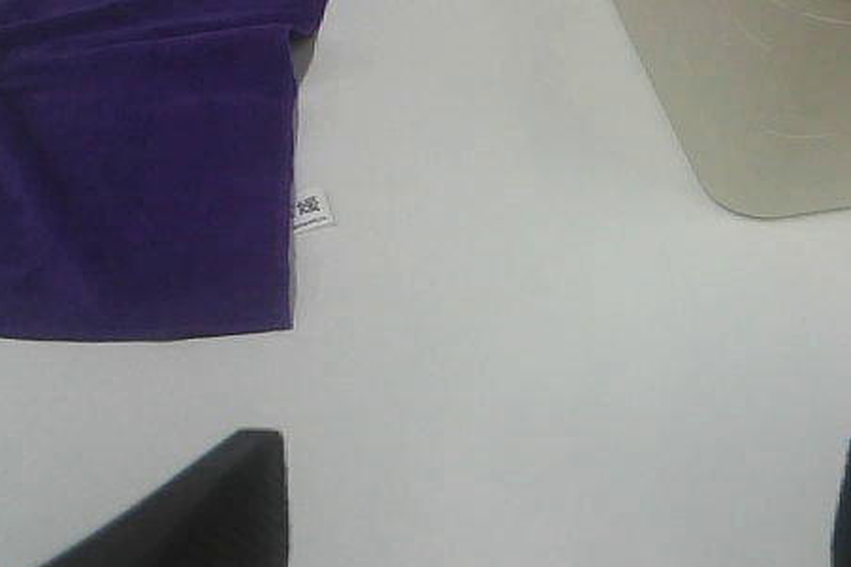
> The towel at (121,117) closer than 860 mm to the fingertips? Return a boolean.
True
